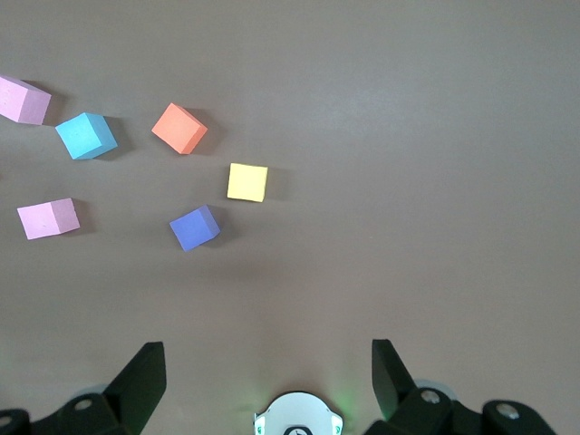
In the camera's view, should the gripper head left or right to get from the orange block located at (x=178, y=127) to the blue block located at (x=87, y=138)?
Answer:
left
Would a block dropped immediately to the image-left of the purple block located at (x=23, y=101) crowd the space between the purple block located at (x=23, y=101) and the yellow block located at (x=246, y=185)?
Answer:
no
To drag the orange block located at (x=178, y=127) away from the purple block located at (x=23, y=101), should I pull it leftward in the picture?
Answer:
no
If you slide a sheet of paper up over the printed photo from its bottom edge, which of the yellow block located at (x=246, y=185) or the purple block located at (x=23, y=101) gets hidden first?
Answer:
the yellow block
If the items were listed from top to bottom as they appear in the image, would the yellow block located at (x=246, y=185) come before the purple block located at (x=23, y=101)?
Answer:
no
Taking error as where the robot ended minus where it should be, in image x increasing rightward: if it should be at the yellow block located at (x=246, y=185) but ended at the blue block located at (x=87, y=138), is the error positive or negative?
Answer:
negative
